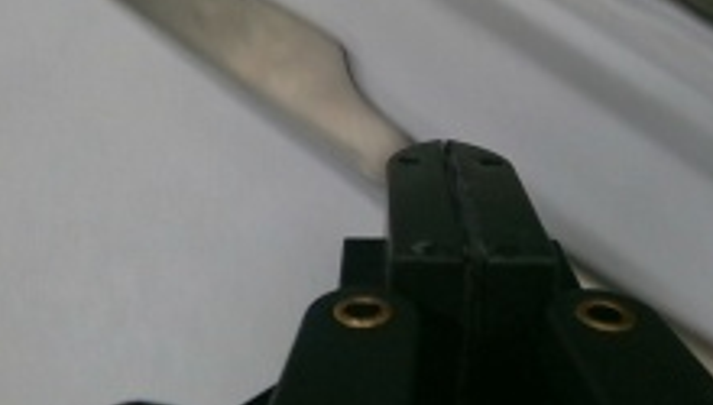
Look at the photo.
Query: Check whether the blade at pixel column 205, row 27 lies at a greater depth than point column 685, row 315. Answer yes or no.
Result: Yes.
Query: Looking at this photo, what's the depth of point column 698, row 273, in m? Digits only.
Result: 0.126
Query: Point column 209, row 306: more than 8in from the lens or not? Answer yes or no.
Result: No.
